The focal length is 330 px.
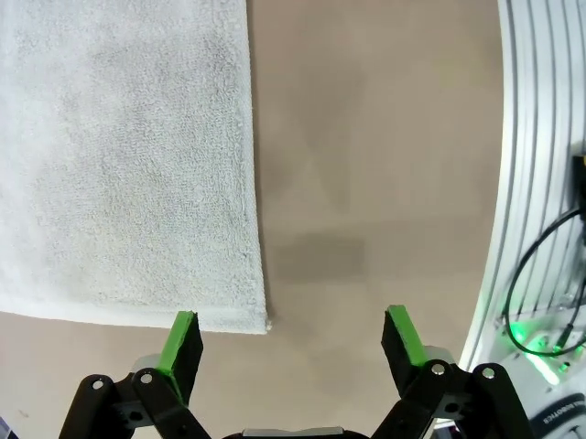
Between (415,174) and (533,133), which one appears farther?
(533,133)

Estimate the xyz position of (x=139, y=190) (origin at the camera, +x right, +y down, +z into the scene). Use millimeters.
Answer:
(-84, -19, 171)

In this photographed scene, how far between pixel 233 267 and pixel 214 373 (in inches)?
3.61

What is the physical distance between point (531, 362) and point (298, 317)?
375 mm

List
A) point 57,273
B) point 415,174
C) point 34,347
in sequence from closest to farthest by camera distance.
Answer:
point 415,174 → point 57,273 → point 34,347

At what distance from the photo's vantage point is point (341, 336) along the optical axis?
202mm

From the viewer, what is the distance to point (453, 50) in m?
0.139

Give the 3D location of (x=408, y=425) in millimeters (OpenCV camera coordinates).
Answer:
(31, 53, 73)

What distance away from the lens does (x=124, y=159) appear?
0.539ft

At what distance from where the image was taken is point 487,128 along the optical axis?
0.153 m

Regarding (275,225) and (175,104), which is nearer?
(175,104)

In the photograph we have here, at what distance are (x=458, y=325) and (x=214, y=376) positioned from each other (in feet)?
0.574

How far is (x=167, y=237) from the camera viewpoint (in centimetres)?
18.1

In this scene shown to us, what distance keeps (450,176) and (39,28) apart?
258 mm

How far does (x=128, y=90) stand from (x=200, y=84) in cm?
4.1

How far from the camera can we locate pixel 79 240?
0.602ft

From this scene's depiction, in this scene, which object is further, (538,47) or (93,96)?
(538,47)

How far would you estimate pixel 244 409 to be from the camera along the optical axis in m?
0.234

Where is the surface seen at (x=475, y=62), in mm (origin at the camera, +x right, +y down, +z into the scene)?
(96, -85, 140)

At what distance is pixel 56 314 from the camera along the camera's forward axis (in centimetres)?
20.8

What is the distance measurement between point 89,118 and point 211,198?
0.086m

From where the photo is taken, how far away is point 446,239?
177mm

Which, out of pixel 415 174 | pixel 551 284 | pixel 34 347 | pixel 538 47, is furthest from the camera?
pixel 551 284
